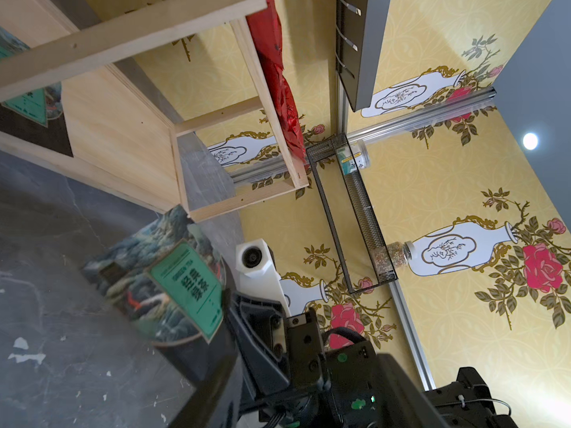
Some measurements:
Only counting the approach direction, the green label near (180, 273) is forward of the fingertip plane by 58 mm.
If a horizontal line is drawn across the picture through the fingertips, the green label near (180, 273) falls above it.
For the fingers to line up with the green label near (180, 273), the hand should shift 69 mm left.
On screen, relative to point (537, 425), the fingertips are higher.
